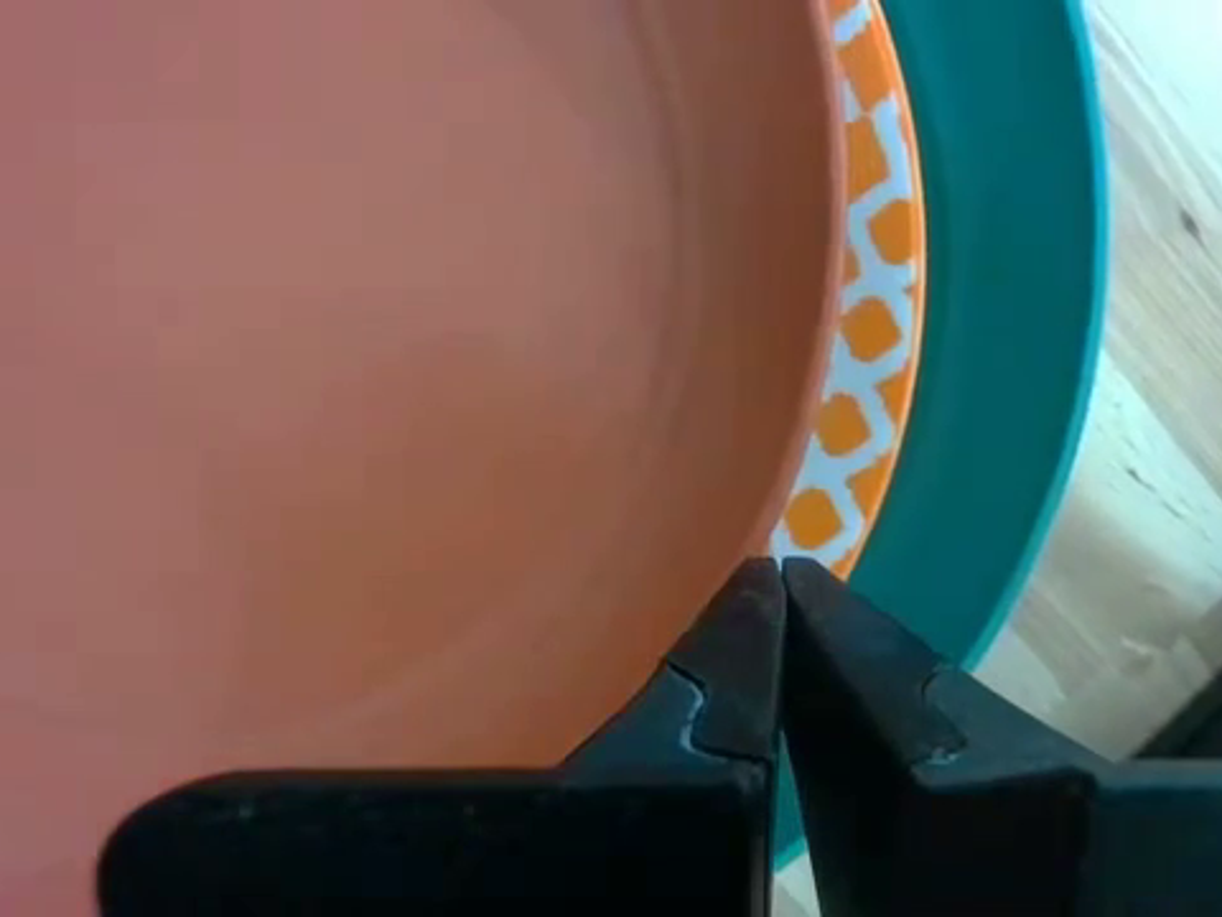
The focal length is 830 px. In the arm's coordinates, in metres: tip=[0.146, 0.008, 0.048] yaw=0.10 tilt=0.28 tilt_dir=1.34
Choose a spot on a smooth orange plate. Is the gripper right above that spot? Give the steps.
Smooth orange plate: pixel (380, 263)
Where the gripper would land: (777, 552)
Error right in the picture ≈ -0.066 m
Error up in the picture ≈ 0.047 m
Picture right, in the arm's axes = (cos(yaw), sin(yaw)) = (cos(0.10), sin(0.10)) = (0.995, 0.100)
Picture up, in the arm's axes = (-sin(yaw), cos(yaw)) = (-0.100, 0.995)
Move = error right · picture right + error up · picture up = -0.066 · (0.995, 0.100) + 0.047 · (-0.100, 0.995) = (-0.070, 0.040) m
New position = tip + move = (0.146, 0.008) + (-0.070, 0.040) = (0.076, 0.048) m
Length of the move = √((-0.070)² + 0.040²) = 0.081 m
Lined up (within 0.02 m)? 0.081 ≥ 0.02, so no
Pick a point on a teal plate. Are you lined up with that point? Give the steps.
Teal plate: pixel (991, 52)
Where the gripper would land: (777, 552)
Error right in the picture ≈ 0.037 m
Error up in the picture ≈ 0.082 m
Picture right, in the arm's axes = (cos(yaw), sin(yaw)) = (cos(0.10), sin(0.10)) = (0.995, 0.100)
Picture up, in the arm's axes = (-sin(yaw), cos(yaw)) = (-0.100, 0.995)
Move = error right · picture right + error up · picture up = 0.037 · (0.995, 0.100) + 0.082 · (-0.100, 0.995) = (0.029, 0.085) m
New position = tip + move = (0.146, 0.008) + (0.029, 0.085) = (0.175, 0.093) m
Length of the move = √(0.029² + 0.085²) = 0.090 m
Lined up (within 0.02 m)? 0.090 ≥ 0.02, so no
